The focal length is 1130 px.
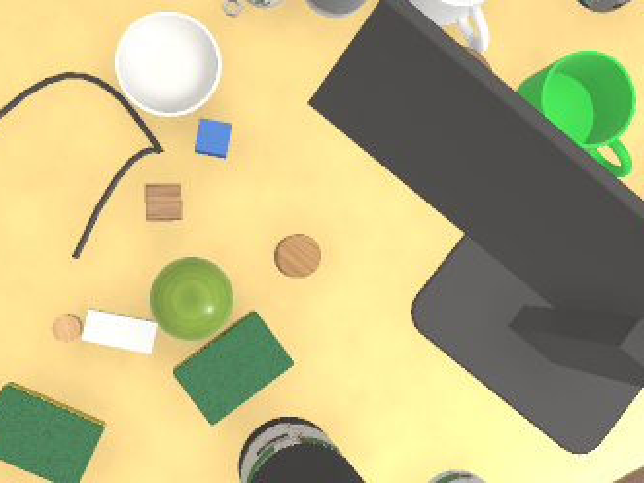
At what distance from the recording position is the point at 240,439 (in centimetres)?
99.8

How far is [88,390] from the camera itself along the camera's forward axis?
984 millimetres

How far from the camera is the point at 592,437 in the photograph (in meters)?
1.025

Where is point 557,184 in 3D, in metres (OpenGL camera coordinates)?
(0.132, 0.032, -0.629)

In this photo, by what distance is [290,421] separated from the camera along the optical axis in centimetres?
97.0

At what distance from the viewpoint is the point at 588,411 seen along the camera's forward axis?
1.026 metres

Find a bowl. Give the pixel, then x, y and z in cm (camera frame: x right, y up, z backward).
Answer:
[168,63], at (-13.5, 15.6, -99.5)

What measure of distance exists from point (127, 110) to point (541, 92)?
35.8cm

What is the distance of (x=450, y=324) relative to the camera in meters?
1.013

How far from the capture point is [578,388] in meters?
1.025

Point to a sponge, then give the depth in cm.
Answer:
[232,367], 95.9 cm

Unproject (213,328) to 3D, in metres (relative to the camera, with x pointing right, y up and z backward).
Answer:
(-0.091, -0.073, -0.946)

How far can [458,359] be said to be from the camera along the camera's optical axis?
1.013 m
